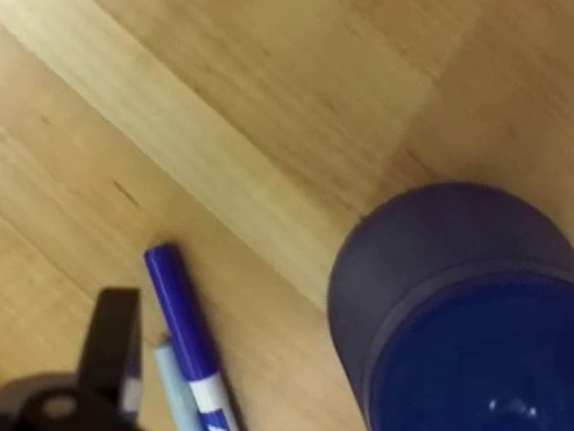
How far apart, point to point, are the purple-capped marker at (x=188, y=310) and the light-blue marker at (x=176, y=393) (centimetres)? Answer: 2.9 centimetres
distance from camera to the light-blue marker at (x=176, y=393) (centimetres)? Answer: 28.6 centimetres
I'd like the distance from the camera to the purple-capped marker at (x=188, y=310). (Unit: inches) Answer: 11.1 inches
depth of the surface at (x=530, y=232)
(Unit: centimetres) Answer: 23.9 centimetres
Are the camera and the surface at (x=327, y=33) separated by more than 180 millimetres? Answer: Yes
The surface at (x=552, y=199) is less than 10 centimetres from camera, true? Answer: No
